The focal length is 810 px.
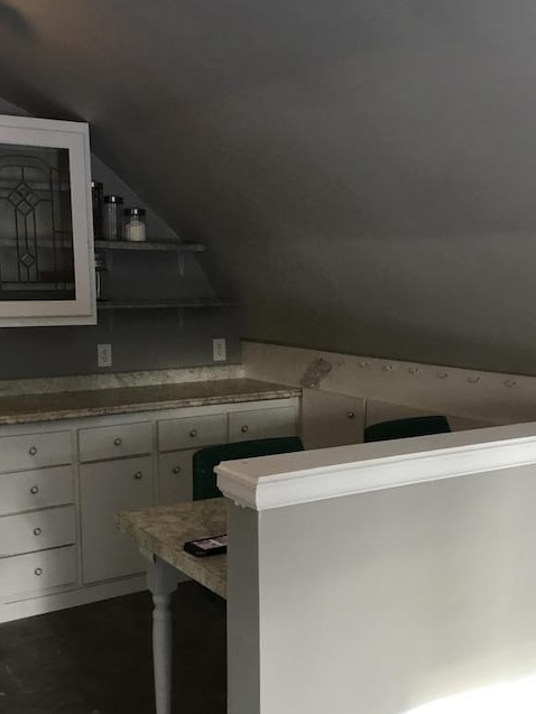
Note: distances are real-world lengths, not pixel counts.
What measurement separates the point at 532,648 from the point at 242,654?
0.75 metres

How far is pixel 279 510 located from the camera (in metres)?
1.43

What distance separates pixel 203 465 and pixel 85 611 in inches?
58.3

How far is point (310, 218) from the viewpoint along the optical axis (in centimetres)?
305

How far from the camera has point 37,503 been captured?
11.0 feet

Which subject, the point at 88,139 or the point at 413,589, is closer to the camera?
the point at 413,589

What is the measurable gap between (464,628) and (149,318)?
277 centimetres

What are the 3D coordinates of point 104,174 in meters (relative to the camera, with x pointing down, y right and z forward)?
(-0.87, -0.78, 3.92)

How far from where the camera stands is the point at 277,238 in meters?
3.38

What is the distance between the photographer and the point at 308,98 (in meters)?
2.42

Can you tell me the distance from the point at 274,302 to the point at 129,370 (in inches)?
32.5

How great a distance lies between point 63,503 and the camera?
11.2 ft

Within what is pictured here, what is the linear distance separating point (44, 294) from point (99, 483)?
851 millimetres

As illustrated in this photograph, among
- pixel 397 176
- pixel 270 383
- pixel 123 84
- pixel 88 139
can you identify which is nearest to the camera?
pixel 397 176

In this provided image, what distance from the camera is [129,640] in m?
3.16

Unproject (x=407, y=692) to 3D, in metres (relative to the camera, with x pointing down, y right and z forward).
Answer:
(0.69, 0.29, 1.63)

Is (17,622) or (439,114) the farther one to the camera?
(17,622)

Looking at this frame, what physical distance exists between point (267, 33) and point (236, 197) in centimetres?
113

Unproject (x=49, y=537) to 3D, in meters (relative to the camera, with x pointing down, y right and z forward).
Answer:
(0.77, -0.93, 3.40)

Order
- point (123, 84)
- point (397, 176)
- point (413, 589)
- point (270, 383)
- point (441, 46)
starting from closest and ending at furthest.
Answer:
point (413, 589) → point (441, 46) → point (397, 176) → point (123, 84) → point (270, 383)

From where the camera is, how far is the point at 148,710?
2.64 metres

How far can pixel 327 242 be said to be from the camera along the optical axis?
10.2ft

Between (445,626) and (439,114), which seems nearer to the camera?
(445,626)
